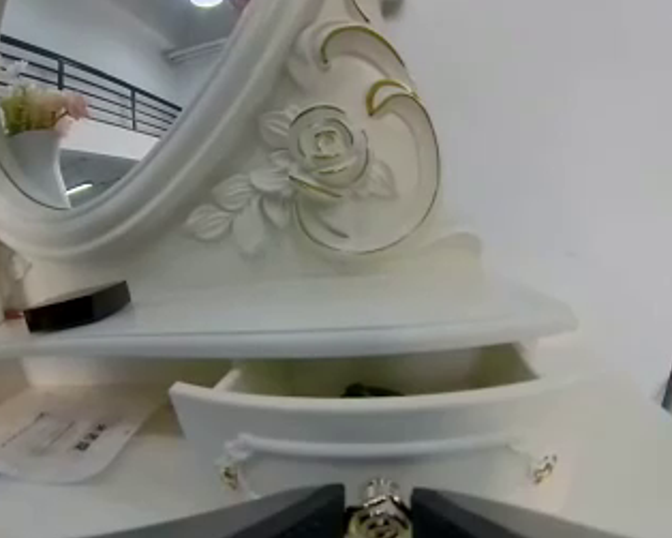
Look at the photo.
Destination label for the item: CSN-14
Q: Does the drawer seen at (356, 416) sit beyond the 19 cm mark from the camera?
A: no
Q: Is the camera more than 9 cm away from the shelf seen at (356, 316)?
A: yes
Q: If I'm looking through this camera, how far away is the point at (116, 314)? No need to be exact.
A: ~23 cm
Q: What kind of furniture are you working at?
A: I'm at an ornate white dressing table with a mirror.
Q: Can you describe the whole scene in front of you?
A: I see a white vanity with a carved rose and gold trim beside its mirror, and a drawer below that is partly open with something dark inside. A black object sits on the ledge, and a sheet of printed paper lies in the open compartment at the left. The mirror reflects flowers in a white vase and a dark railing, and my gripper is near the drawer's knob.
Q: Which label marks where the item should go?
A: The item should go to CSN-14.
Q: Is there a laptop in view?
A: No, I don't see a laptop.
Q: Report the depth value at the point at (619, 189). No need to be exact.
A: ~24 cm
